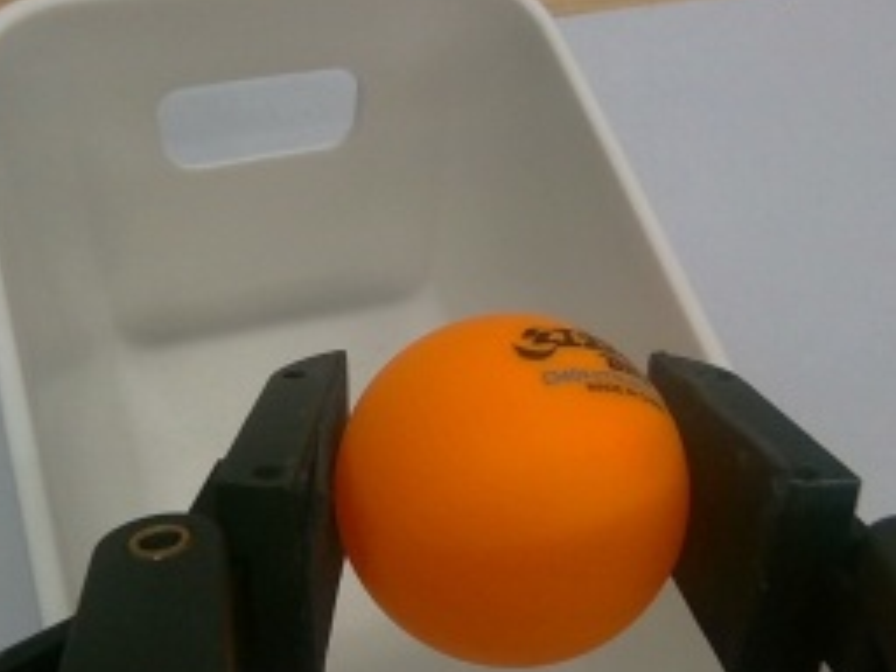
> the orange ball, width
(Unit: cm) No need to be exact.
4
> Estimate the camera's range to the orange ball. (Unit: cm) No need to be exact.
8
